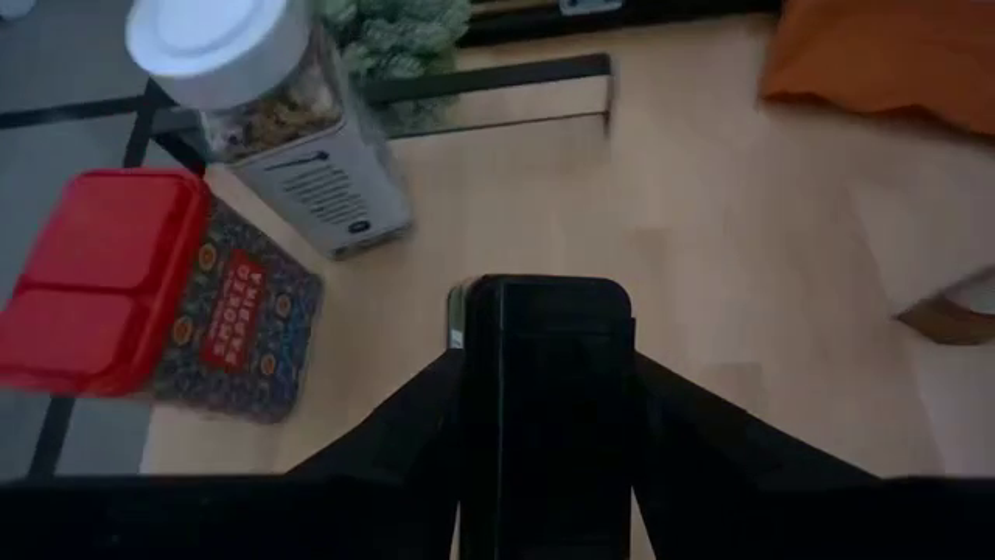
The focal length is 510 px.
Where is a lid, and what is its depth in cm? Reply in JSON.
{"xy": [87, 313], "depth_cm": 12.5}
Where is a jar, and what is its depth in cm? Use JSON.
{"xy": [240, 55], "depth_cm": 12.3}
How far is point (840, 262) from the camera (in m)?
0.33
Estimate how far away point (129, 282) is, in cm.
12.6
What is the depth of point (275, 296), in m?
0.17
